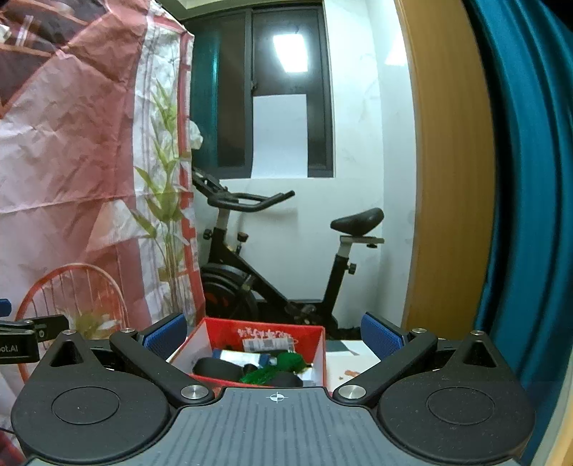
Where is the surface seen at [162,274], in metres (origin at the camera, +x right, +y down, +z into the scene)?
(-0.402, 0.085, 0.911)

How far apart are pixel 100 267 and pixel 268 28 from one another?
177.4 cm

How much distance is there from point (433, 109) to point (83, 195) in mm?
1053

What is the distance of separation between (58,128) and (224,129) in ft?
4.299

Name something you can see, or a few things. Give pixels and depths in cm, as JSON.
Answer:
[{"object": "packet", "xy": [243, 357], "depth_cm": 57.6}]

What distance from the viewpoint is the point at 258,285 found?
128.5cm

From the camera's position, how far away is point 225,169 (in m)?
1.614

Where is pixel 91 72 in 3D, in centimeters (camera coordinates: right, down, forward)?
(-46.4, -45.2, 44.5)

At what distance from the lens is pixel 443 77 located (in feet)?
2.068

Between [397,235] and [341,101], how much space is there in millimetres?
790

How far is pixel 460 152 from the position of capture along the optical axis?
68.7 cm

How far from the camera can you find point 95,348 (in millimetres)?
71

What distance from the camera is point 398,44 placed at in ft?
2.453

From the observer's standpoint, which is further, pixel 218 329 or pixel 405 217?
pixel 405 217

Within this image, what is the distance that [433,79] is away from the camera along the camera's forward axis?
641mm

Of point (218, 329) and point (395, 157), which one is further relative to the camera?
point (395, 157)

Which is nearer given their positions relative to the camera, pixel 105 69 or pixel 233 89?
pixel 105 69

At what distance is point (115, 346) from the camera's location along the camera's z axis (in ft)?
0.235
